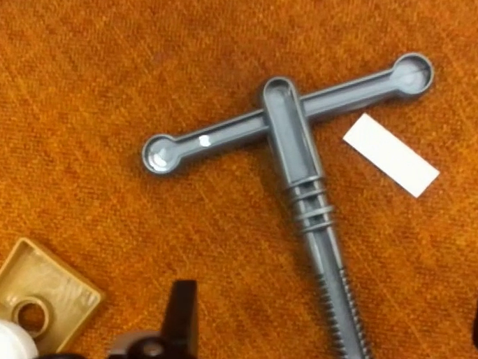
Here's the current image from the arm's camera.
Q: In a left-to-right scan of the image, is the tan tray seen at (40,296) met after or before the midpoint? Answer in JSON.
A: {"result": "before"}
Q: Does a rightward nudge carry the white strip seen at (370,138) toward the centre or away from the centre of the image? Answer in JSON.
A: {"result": "away from the centre"}
